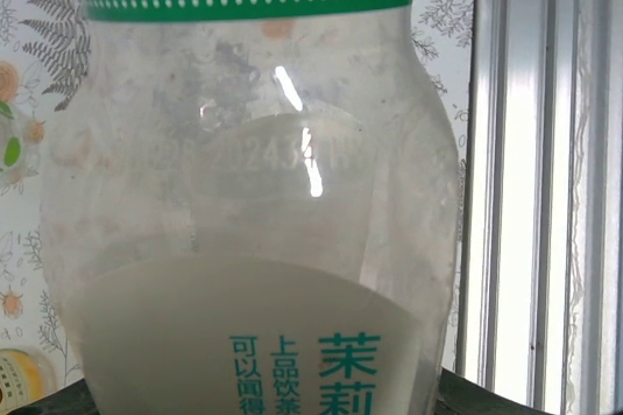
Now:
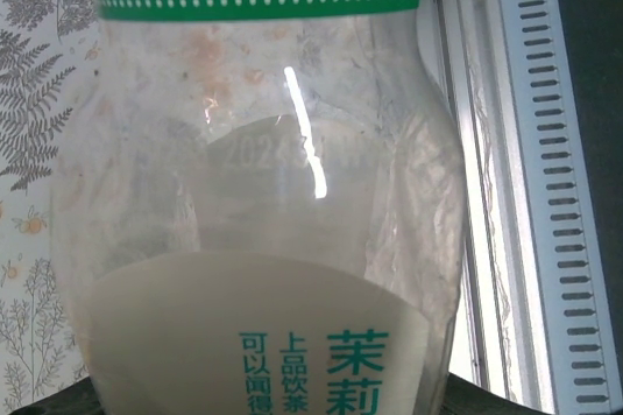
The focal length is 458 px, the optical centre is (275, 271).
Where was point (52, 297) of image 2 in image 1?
hidden
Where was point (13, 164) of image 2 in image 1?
[58, 82]
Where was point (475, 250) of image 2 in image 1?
[552, 226]
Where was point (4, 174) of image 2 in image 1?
[48, 92]
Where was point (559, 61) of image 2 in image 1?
out of view
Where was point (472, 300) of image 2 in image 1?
[540, 279]
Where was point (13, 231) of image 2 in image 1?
[55, 154]
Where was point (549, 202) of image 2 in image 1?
out of view
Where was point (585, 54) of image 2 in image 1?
out of view
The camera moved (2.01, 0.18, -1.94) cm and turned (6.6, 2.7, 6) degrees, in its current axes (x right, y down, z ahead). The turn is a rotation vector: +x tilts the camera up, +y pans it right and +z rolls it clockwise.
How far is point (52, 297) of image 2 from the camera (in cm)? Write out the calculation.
In image 1: hidden, so can't triangulate
Estimated depth ≈ 36.4 cm
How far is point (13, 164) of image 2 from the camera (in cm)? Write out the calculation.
In image 1: (58, 82)
Lens distortion: small
With the camera's turn undone = (58, 82) rotated by (-6.6, -2.7, -6) degrees = (24, 161)
Disparity in x = 24 - 13 = 11 px
Pixels from centre = 24 - 275 = -251 px
Depth = (focal length · move right - pixels from centre · move ahead) / disparity = (458 · 2.01 - (-251) · (-1.94)) / 11 = (920.58 - 486.94) / 11 = 433.64 / 11 = 39.4 cm
